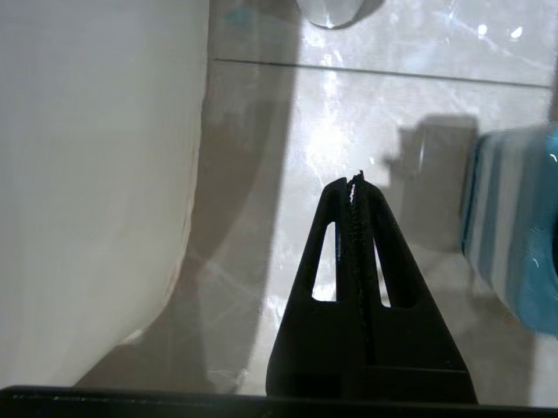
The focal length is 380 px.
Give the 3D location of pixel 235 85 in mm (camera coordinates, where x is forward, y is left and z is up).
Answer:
(384, 43, 125)

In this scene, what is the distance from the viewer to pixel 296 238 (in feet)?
1.26

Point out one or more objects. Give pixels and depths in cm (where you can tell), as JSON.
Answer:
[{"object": "brush holder", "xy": [512, 231]}, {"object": "glossy floor tiles", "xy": [382, 98], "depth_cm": 34.9}]

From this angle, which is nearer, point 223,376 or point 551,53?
point 551,53

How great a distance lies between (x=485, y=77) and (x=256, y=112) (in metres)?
0.22

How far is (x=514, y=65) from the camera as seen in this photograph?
0.31 metres

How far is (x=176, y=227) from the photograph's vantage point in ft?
1.30

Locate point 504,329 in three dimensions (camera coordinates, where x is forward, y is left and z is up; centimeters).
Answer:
(34.2, -21.9, -11.7)

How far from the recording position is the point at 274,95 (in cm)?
37.5

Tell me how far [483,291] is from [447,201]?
0.10m

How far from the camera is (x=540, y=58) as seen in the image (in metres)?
0.31

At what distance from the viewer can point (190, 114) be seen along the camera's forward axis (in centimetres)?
37.3

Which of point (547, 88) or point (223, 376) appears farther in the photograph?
point (223, 376)

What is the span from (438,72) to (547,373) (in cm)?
30.8

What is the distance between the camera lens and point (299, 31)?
36.2cm

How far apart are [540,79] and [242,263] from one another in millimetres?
333

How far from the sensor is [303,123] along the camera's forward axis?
14.60 inches
